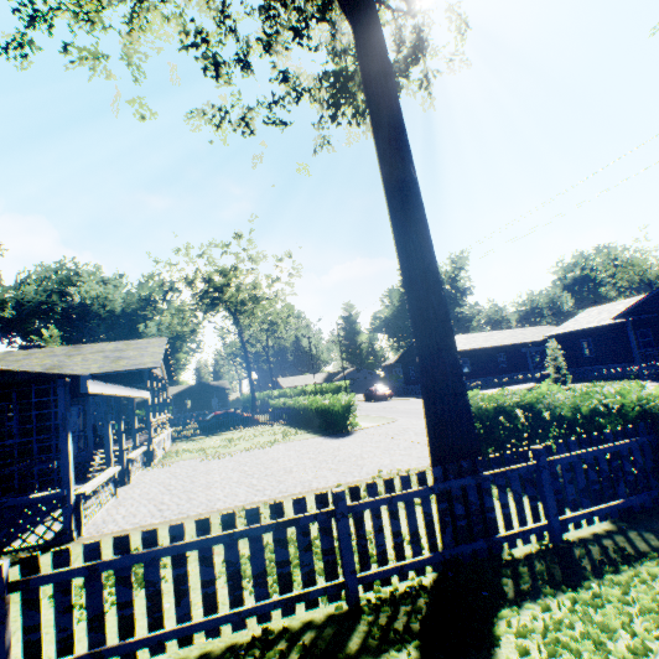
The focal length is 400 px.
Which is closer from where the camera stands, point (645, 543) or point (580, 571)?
point (580, 571)

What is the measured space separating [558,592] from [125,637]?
4578 millimetres

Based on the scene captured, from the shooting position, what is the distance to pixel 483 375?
46.0 metres

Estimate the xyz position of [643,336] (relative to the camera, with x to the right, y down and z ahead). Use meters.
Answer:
(32.01, 0.75, 41.71)

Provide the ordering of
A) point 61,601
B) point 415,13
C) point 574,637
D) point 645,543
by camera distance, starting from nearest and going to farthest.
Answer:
point 574,637, point 61,601, point 645,543, point 415,13

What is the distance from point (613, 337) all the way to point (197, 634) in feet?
129

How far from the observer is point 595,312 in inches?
1524

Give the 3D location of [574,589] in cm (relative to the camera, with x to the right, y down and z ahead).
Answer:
(266, 284, 441)

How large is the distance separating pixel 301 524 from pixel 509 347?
1902 inches

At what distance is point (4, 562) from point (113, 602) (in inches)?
87.1

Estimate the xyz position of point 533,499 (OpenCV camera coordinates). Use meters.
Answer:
(2.83, 2.38, 5.61)

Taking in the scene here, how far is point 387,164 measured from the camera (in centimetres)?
637

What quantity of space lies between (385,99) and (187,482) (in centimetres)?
1239

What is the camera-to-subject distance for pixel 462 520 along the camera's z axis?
5.24m

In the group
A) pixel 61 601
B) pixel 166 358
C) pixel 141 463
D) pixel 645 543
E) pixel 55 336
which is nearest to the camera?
pixel 61 601

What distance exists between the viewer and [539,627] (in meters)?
3.86

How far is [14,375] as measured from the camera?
807 centimetres

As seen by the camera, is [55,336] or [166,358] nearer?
[166,358]

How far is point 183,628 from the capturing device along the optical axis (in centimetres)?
405

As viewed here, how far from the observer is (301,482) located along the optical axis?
1099cm

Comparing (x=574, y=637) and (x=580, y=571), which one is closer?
(x=574, y=637)

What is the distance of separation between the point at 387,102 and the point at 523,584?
6921 millimetres

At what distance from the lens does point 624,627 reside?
3655 millimetres
